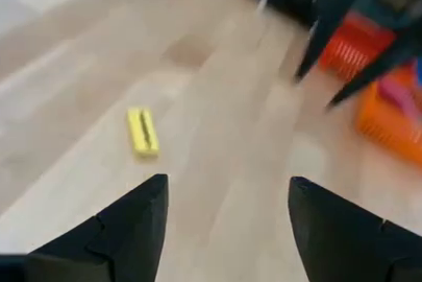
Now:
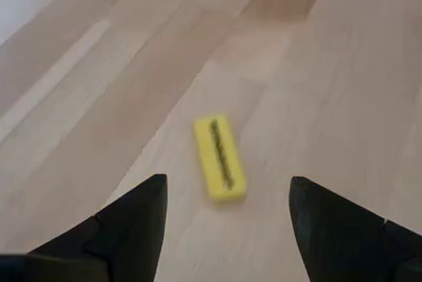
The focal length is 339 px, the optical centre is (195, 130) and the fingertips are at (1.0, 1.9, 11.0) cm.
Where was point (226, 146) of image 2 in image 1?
[148, 124]
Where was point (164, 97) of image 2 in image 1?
[107, 95]
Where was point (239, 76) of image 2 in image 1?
[157, 93]
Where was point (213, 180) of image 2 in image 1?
[138, 140]
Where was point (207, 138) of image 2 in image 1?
[137, 118]
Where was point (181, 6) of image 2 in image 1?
[122, 46]
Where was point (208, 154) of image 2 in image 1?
[136, 126]
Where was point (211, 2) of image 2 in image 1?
[141, 47]
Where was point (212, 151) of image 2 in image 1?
[139, 125]
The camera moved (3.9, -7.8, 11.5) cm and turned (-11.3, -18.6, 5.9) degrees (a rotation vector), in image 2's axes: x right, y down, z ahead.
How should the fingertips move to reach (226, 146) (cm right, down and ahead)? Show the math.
Match in image 1: (148, 124)
Lens distortion: small
With the camera's turn undone = (148, 124) rotated by (11.3, 18.6, -5.9) degrees = (255, 54)
Disparity in y = 54 - 146 = -92 px
Pixels from centre = 54 - 130 = -76 px
Depth = (focal length × move down - pixels from centre × move ahead) / disparity = (339 × (-7.8) - (-76) × 11.5) / (-92) = (-2644.2 - (-874)) / (-92) = -1770.2 / (-92) = 19.2 cm
Right of the camera = (x - centre x) × depth / focal length = (226 - 195) × 19.2 / 339 = 1.8 cm
Down from the camera = (y - centre y) × depth / focal length = (146 - 130) × 19.2 / 339 = 0.9 cm
From the fingertips = (right, down, depth) - fingertips = (1.8, 0.9, 19.2) - (1.0, 1.9, 11.0) = (0.8, -1.0, 8.2) cm
Is that point where the fingertips would close? no
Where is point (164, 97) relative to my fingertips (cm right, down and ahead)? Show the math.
Match in image 1: (107, 95)
Lens distortion: small
With the camera's turn undone = (107, 95) rotated by (11.3, 18.6, -5.9) degrees = (211, 31)
Disparity in y = 31 - 97 = -66 px
Pixels from centre = 31 - 130 = -99 px
Depth = (focal length × move down - pixels from centre × move ahead) / disparity = (339 × (-7.8) - (-99) × 11.5) / (-66) = (-2644.2 - (-1138.5)) / (-66) = -1505.7 / (-66) = 22.8 cm
Right of the camera = (x - centre x) × depth / focal length = (164 - 195) × 22.8 / 339 = -2.1 cm
Down from the camera = (y - centre y) × depth / focal length = (97 - 130) × 22.8 / 339 = -2.2 cm
From the fingertips = (right, down, depth) - fingertips = (-2.1, -2.2, 22.8) - (1.0, 1.9, 11.0) = (-3.1, -4.1, 11.8) cm
Is that point where the fingertips would close? no
